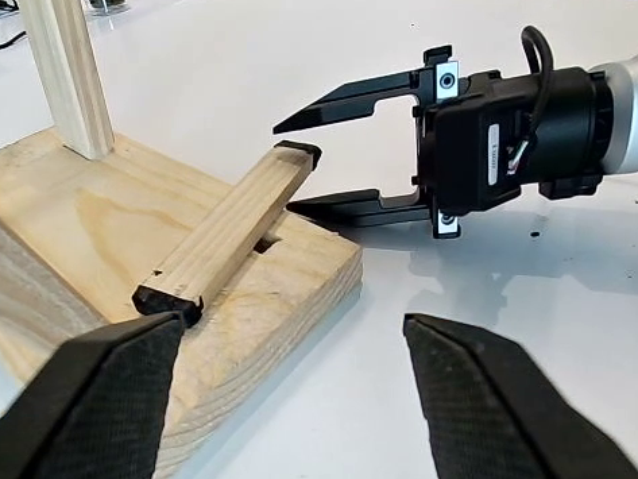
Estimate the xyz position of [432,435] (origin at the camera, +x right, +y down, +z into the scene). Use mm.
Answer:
(24, 41, 83)

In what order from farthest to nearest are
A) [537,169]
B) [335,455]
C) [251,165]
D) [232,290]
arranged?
[251,165], [537,169], [232,290], [335,455]

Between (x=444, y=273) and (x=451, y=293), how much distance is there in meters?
0.01

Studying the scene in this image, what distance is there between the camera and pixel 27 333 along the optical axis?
0.306 ft

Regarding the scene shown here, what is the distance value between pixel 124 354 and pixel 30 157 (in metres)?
0.24

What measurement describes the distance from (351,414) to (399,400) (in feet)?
0.07

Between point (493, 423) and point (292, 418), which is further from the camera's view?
point (292, 418)

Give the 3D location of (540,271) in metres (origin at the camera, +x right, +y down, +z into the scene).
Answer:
(0.110, 0.017, 0.214)

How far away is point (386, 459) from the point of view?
137mm

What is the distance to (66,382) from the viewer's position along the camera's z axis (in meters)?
0.06

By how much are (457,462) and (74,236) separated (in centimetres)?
19.1

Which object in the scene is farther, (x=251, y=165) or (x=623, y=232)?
(x=251, y=165)

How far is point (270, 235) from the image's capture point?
19.6cm

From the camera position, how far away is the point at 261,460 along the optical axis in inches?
5.34

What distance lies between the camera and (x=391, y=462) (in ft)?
0.45

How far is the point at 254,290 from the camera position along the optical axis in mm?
165

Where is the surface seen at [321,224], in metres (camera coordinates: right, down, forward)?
(0.001, -0.008, 0.237)

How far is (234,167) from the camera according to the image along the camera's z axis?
285mm

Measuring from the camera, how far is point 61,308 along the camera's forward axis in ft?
0.33

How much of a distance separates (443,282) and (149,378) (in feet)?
0.53

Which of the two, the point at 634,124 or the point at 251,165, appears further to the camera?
the point at 251,165

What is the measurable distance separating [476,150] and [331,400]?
11.9 centimetres

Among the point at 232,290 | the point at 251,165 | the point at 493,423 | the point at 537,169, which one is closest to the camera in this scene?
the point at 493,423
